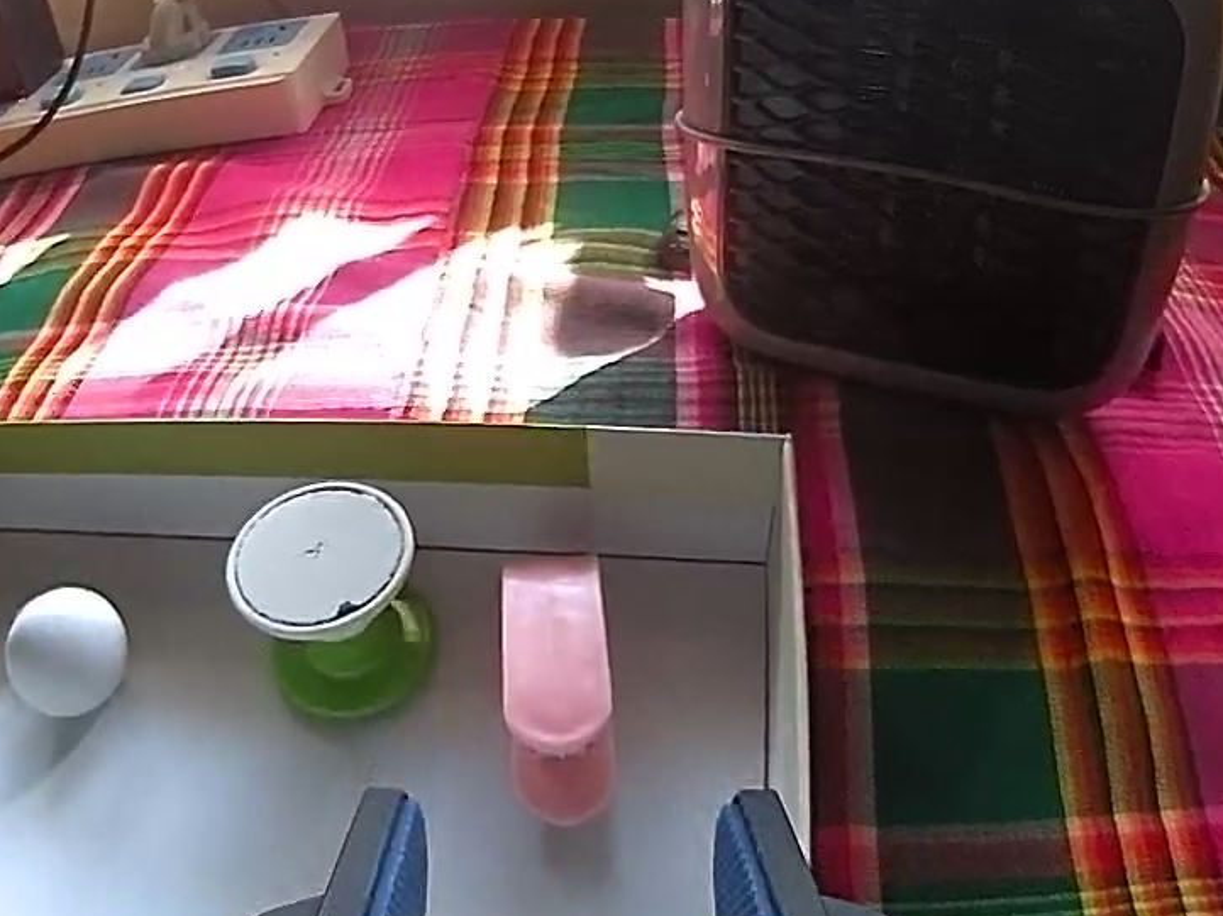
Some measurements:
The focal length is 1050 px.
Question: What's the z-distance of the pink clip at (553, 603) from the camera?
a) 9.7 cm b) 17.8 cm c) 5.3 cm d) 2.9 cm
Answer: b) 17.8 cm

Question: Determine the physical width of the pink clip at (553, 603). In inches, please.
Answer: 0.7 in

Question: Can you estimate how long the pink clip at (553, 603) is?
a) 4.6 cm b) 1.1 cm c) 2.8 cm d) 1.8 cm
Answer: a) 4.6 cm

